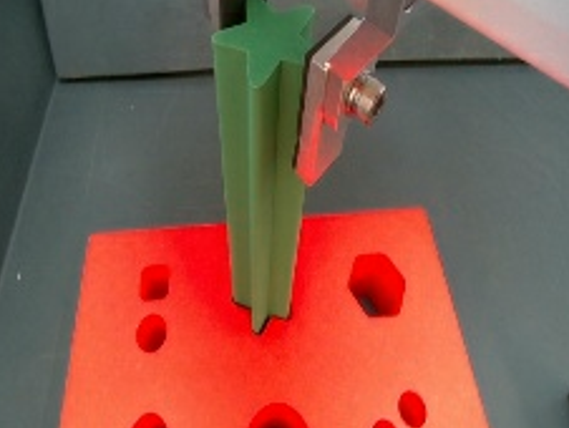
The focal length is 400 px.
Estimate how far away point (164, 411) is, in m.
0.21
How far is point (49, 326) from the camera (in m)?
0.29
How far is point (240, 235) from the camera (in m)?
0.18
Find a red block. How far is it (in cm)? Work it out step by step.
Pixel: (378, 396)
Edges: (71, 362), (467, 362)
Size in the image = 467 - 71 = 396 px
True size ~ 21.9 cm
Distance = focal length * true size / size in the image = 400 * 21.9 / 396 = 22.1 cm
